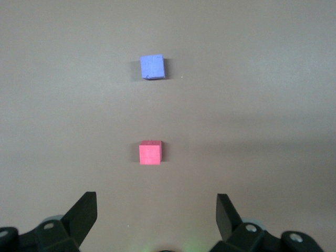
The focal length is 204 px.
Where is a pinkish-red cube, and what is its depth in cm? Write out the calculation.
Pixel: (151, 153)
Endpoints: (150, 140), (150, 165)
Size in pixels = 165 - 140 = 25 px
Physical size ~ 7.5 cm
Depth = focal length * physical size / size in pixels = 204 * 7.5 / 25 = 61.2 cm
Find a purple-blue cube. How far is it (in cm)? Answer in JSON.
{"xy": [153, 67], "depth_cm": 55.5}
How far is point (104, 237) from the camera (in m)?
0.715
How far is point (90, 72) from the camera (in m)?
0.619
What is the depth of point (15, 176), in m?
0.685
